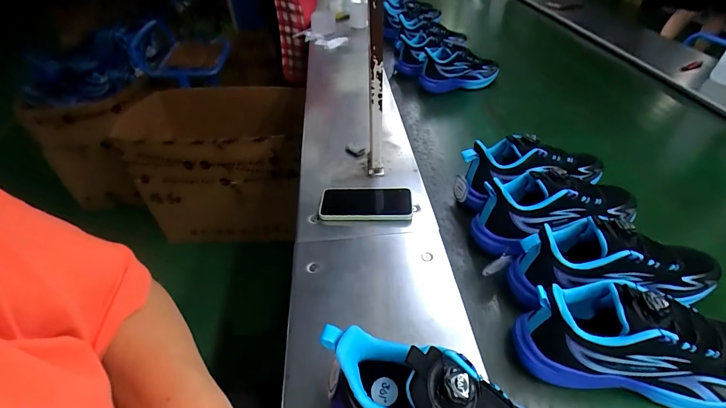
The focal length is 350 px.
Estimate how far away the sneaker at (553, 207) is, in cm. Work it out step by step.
Edge pixels: (469, 229), (634, 196)
True size across the view ~ 26.3 cm
Apparent size = sqrt((634 - 469)**2 + (229 - 196)**2) = 168 px
Distance from the camera = focal length * true size / apparent size = 350 * 26.3 / 168 = 54.8 cm
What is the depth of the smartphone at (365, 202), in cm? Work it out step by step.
Edge pixels: (319, 204), (412, 204)
True size across the view ~ 16.3 cm
Apparent size = 412 - 319 = 93 px
Distance from the camera = focal length * true size / apparent size = 350 * 16.3 / 93 = 61.3 cm
